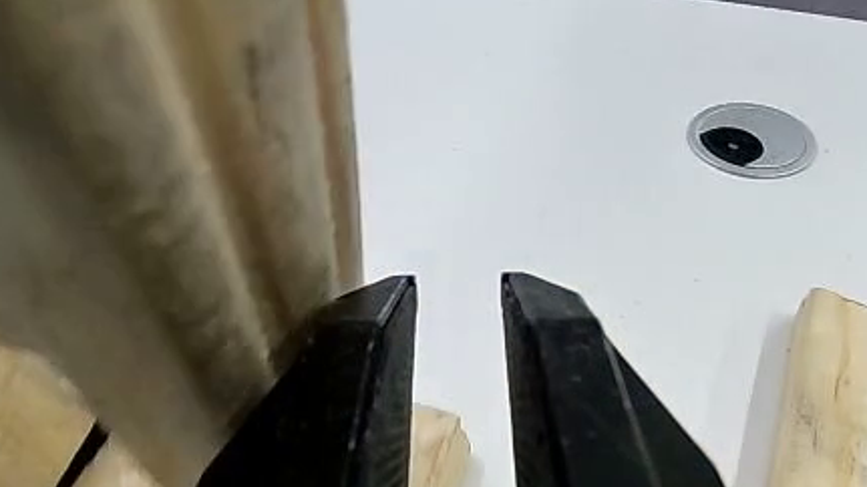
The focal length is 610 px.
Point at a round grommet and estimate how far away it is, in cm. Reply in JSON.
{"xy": [749, 137], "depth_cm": 30.0}
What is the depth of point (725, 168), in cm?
28.8
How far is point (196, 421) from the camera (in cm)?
7.4
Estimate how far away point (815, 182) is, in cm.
27.7
